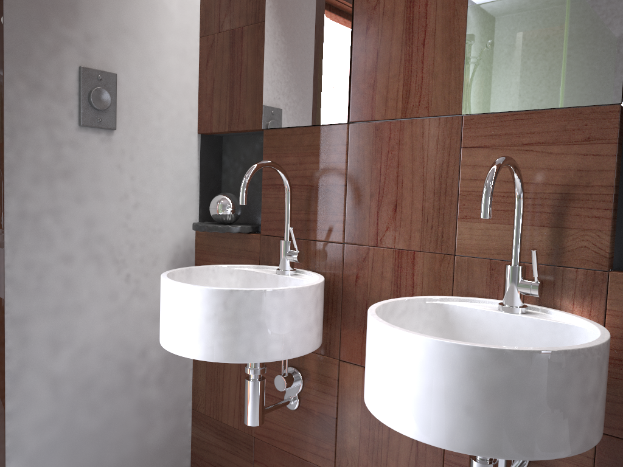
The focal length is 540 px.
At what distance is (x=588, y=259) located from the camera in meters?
1.06

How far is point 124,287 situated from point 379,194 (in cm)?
84

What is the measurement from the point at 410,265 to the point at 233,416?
2.74 ft

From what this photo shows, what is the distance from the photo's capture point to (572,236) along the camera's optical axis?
108 cm

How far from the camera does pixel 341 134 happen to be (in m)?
1.43

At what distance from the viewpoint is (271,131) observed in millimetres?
1597

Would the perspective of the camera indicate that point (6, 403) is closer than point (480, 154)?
No

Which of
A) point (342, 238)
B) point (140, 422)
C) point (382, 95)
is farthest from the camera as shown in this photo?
point (140, 422)

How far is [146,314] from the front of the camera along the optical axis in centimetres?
172

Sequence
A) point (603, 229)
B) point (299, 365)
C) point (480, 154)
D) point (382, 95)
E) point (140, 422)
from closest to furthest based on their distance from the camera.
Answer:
point (603, 229), point (480, 154), point (382, 95), point (299, 365), point (140, 422)

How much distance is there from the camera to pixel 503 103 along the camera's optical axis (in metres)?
1.15

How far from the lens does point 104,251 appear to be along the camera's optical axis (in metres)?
1.59

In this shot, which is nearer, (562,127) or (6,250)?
(562,127)

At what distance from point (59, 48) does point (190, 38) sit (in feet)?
1.47

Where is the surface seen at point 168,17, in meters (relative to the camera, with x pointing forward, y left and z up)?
(1.70, 0.45, 0.68)

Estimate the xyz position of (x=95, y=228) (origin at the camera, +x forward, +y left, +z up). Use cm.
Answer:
(157, 63, 1)

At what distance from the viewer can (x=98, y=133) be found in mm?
1551

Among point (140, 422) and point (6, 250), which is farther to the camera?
point (140, 422)

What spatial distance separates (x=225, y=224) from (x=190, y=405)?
2.20 ft

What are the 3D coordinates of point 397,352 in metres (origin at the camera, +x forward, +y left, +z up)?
(0.87, -0.14, -0.19)

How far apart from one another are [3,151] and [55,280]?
1.20ft

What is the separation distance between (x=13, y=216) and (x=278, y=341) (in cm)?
77

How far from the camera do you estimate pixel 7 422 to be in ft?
4.65
